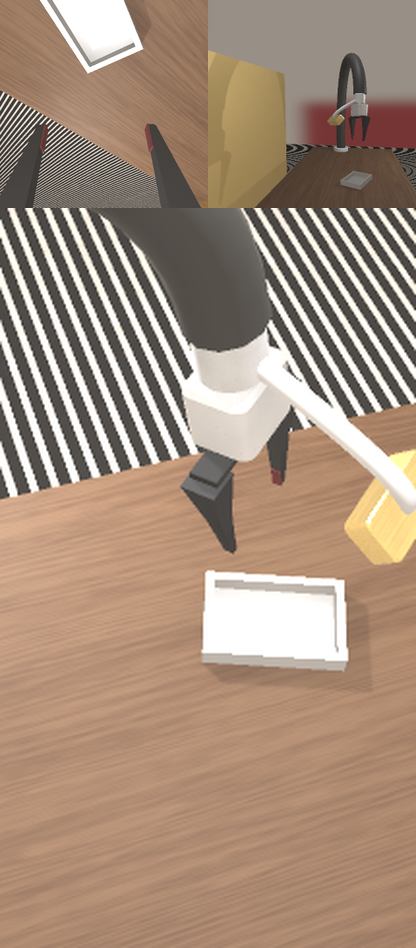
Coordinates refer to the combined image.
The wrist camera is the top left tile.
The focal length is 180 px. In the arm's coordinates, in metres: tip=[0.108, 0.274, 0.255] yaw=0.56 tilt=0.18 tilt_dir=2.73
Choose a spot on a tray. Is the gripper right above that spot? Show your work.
Tray: pixel (96, 29)
Where the gripper would land: (108, 36)
Gap right in the picture ≈ -0.016 m
Gap up in the picture ≈ 0.008 m
Picture right, in the arm's axes = (cos(yaw), sin(yaw)) = (cos(0.56), sin(0.56)) = (0.847, 0.531)
Picture up, in the arm's axes = (-sin(yaw), cos(yaw)) = (-0.531, 0.847)
Move = gap right × picture right + gap up × picture up = -0.016 × (0.847, 0.531) + 0.008 × (-0.531, 0.847) = (-0.018, -0.002) m
Target = tip + move = (0.108, 0.274) + (-0.018, -0.002) = (0.090, 0.272) m
Distance to move = √((-0.018)² + (-0.002)²) = 0.018 m
Lined up (within 0.02 m)? 0.018 < 0.02, so yes
